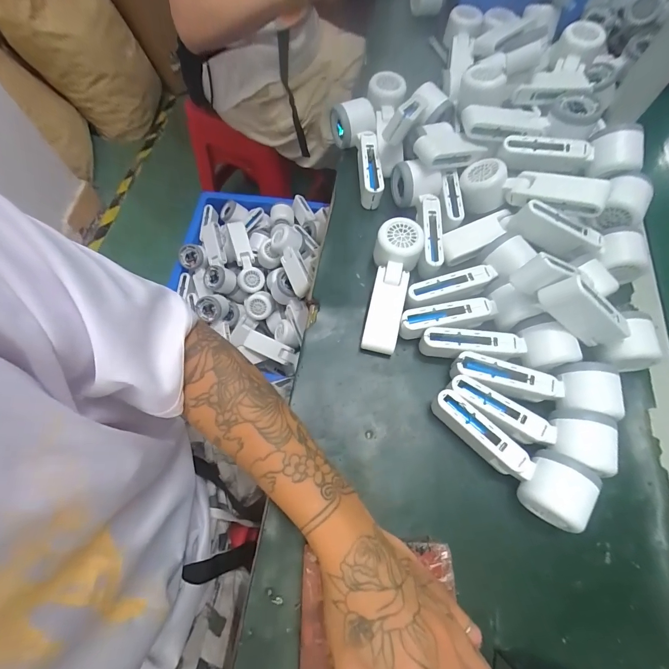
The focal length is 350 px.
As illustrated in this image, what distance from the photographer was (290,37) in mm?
774

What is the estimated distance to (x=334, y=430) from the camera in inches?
15.13

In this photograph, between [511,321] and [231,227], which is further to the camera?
[231,227]

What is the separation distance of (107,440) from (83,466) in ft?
0.081

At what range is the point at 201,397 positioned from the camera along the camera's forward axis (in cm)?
31.1

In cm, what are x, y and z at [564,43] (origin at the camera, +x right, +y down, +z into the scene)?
(33.1, -41.9, 50.2)

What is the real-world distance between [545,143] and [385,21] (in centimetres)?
39.2

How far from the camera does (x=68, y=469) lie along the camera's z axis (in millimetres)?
228

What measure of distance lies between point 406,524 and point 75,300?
34.8 centimetres

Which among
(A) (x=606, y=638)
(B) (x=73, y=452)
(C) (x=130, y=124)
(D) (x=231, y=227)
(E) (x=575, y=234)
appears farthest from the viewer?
(C) (x=130, y=124)

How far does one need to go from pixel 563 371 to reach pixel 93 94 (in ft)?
6.463

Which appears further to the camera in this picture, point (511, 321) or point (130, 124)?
point (130, 124)

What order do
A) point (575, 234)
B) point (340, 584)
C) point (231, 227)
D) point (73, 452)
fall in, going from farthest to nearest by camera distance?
point (231, 227) > point (575, 234) > point (340, 584) > point (73, 452)

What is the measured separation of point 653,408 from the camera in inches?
15.18

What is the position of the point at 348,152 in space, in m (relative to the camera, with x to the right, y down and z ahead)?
(0.021, -0.272, 0.522)

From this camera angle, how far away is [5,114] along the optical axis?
100.8 cm

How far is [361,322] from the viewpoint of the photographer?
1.404 feet

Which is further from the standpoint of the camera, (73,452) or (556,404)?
(556,404)

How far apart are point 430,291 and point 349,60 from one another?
810 mm

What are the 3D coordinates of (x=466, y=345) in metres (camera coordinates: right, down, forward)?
(0.144, 0.012, 0.380)

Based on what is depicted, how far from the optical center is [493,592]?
333 mm

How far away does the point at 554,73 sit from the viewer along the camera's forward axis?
50.6 cm

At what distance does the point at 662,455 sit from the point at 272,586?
421mm
